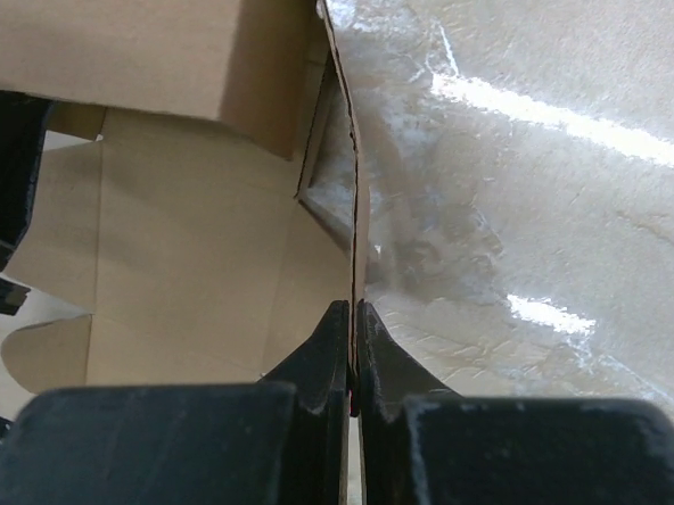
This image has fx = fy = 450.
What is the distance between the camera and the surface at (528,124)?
183mm.
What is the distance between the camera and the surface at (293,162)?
209mm.
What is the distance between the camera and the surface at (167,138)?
219mm.
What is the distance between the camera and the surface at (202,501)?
29mm.
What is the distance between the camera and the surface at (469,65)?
183mm.
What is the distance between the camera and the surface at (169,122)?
217mm.
